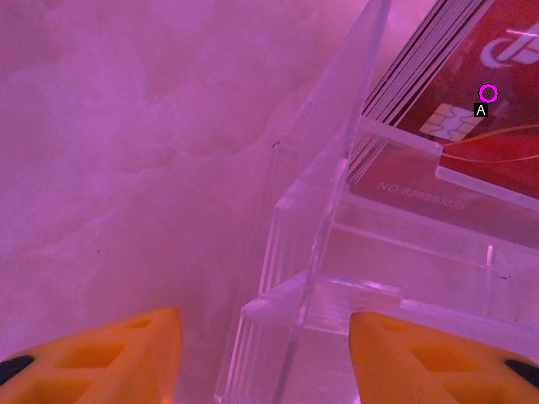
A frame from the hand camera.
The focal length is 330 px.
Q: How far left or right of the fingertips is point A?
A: right: 4.8 centimeters
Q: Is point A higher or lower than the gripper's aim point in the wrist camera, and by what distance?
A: up: 6.2 centimeters
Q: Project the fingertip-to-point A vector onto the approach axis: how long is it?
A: 0.5 centimeters
